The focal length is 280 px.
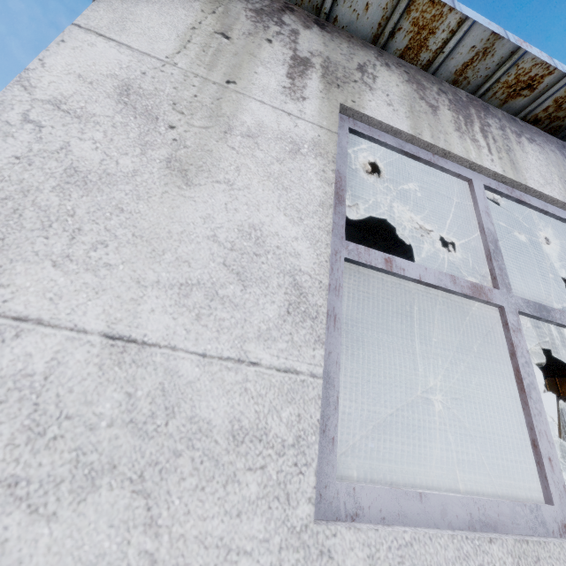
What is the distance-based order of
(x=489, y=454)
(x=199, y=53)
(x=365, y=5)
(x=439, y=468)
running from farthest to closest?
(x=439, y=468) → (x=489, y=454) → (x=365, y=5) → (x=199, y=53)

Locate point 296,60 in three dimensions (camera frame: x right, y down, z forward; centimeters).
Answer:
(9, -144, 183)

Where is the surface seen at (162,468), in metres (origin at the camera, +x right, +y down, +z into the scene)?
(-0.33, 0.50, 0.77)

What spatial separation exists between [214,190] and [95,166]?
44cm

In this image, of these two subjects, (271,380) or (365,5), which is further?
(365,5)

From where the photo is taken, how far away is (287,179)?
1.37m

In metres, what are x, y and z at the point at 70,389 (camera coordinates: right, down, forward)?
(-0.58, 0.29, 0.77)

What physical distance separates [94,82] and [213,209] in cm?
79

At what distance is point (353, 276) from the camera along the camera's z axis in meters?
6.36

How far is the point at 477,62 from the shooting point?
7.54ft

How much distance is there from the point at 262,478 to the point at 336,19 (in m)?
2.98

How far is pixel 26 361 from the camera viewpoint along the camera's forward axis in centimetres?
77

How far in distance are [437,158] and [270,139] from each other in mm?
1295

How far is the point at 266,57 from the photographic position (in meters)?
1.74

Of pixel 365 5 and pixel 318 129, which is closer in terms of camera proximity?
pixel 318 129

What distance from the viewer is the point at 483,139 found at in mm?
2230

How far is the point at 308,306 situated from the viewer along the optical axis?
3.66ft

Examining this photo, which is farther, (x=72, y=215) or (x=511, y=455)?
(x=511, y=455)

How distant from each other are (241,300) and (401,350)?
40.5 feet

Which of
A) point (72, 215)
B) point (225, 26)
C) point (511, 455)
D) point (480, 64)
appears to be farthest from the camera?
point (511, 455)

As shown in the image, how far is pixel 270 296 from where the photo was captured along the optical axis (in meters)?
1.08

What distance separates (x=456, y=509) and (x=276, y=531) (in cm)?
71

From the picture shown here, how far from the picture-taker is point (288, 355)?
3.31 feet
